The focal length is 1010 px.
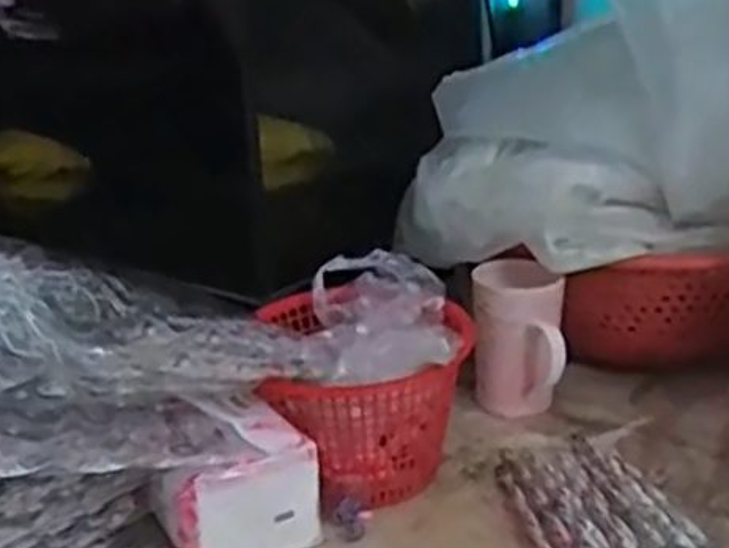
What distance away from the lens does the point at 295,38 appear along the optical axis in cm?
131.1

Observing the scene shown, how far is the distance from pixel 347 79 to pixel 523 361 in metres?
0.63

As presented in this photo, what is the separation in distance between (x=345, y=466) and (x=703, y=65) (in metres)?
0.50

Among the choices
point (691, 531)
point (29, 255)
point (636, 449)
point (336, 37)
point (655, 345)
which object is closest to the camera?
point (29, 255)

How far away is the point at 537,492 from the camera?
0.78 metres

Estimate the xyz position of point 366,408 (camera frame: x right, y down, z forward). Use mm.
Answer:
(1, 96, 722)

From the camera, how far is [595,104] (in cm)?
99.8

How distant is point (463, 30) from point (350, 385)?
0.77m

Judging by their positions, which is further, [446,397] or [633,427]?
[633,427]

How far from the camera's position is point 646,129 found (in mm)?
948

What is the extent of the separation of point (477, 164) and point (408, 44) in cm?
41.9

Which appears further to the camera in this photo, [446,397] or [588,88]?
[588,88]

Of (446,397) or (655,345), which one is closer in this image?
(446,397)

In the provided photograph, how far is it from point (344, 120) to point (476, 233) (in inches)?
20.50

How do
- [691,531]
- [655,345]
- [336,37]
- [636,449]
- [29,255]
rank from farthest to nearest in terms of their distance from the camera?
[336,37] → [655,345] → [636,449] → [691,531] → [29,255]

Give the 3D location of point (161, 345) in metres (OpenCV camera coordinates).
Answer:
(-0.117, 0.041, 0.578)

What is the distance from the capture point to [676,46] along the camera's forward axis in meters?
0.96

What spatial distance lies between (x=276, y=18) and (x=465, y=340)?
2.204 ft

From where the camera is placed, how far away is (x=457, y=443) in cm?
85.5

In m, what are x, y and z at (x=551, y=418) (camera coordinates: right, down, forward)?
(0.168, 0.129, 0.904)

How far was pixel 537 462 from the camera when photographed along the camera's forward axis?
2.664 ft

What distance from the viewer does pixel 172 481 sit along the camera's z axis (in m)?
0.73

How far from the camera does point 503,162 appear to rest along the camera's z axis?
39.66 inches
